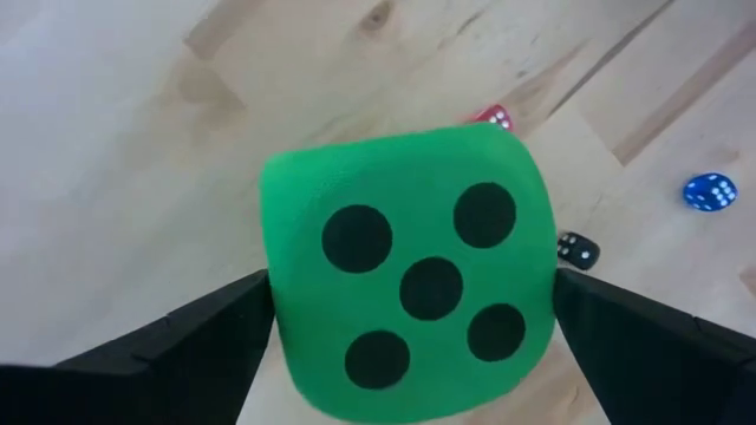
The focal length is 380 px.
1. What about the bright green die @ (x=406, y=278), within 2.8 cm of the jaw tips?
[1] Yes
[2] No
1
